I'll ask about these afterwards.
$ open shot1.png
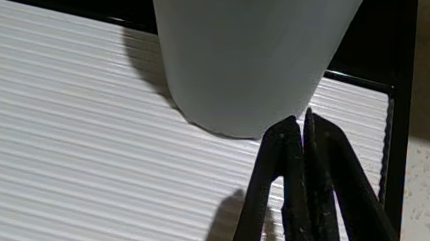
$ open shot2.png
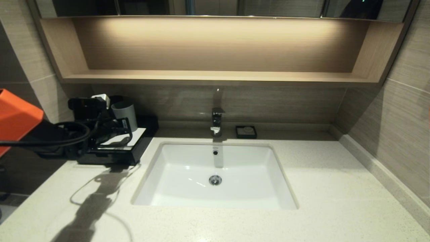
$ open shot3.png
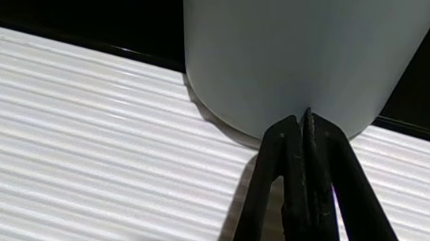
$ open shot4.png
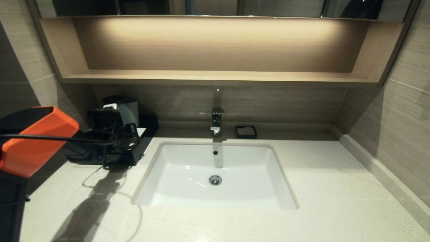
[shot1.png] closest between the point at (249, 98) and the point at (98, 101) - The point at (249, 98).
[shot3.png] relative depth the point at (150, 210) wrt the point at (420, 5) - 2.1 centimetres.
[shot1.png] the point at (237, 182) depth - 18.7 centimetres.
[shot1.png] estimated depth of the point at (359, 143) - 20.2 centimetres.
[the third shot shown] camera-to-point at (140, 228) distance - 12.4 centimetres.
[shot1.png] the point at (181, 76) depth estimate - 17.4 centimetres.
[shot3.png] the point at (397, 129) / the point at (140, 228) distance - 8.0 centimetres.
